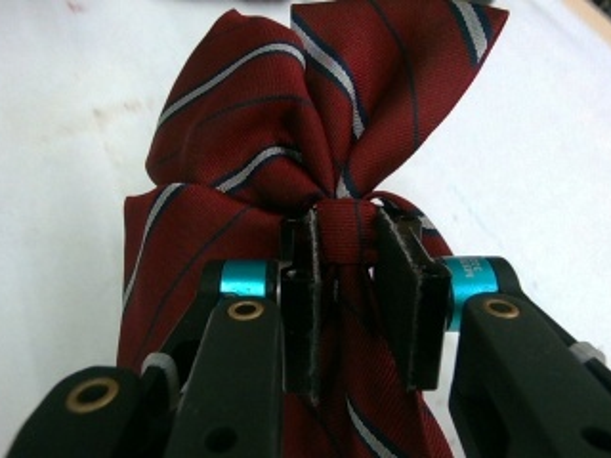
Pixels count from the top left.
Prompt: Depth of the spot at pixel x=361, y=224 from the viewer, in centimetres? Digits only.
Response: 8.7

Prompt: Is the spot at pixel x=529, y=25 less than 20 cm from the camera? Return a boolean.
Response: false

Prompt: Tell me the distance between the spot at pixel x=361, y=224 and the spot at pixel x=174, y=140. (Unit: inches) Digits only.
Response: 2.0

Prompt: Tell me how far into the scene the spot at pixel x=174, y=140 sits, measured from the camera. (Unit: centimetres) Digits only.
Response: 10.3

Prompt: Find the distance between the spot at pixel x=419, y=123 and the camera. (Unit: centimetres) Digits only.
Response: 8.5

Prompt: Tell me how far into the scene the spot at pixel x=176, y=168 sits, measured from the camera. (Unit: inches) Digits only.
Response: 4.1

